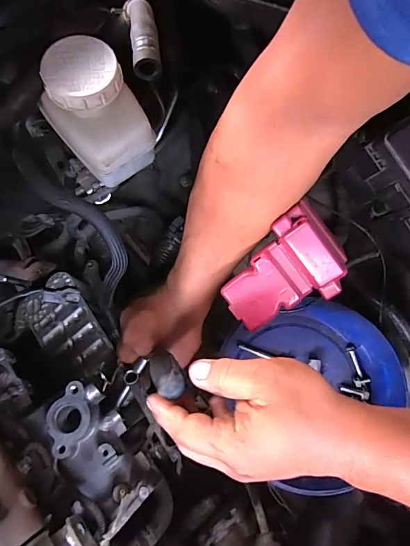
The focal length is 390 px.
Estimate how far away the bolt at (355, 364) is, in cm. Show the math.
Edge pixels: (349, 346), (362, 378)
Physical span ≈ 4.2 cm
Span in the image = √((362 - 349)² + (378 - 346)²) = 35 px
Distance from the camera = focal length × physical span / span in the image = 390 × 4.2 / 35 = 46.8 cm
